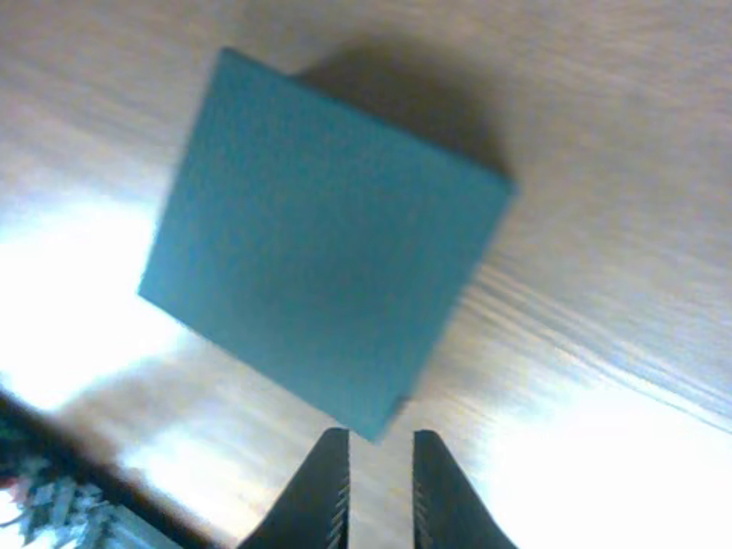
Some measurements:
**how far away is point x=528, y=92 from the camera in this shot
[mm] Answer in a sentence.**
From the lens, point x=528, y=92 is about 338 millimeters away.

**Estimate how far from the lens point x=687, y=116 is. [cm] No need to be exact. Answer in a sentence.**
The camera sees point x=687, y=116 at a depth of 31 centimeters.

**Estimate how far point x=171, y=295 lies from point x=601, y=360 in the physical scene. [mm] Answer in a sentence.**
Measured in 3D, the distance from point x=601, y=360 to point x=171, y=295 is 304 millimeters.

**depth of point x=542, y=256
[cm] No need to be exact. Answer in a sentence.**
Along the camera's viewing axis, point x=542, y=256 is 35 centimeters out.

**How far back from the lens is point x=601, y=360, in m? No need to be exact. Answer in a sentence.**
Point x=601, y=360 has a depth from the camera of 0.34 meters.

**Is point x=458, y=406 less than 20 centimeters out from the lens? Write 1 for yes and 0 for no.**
0

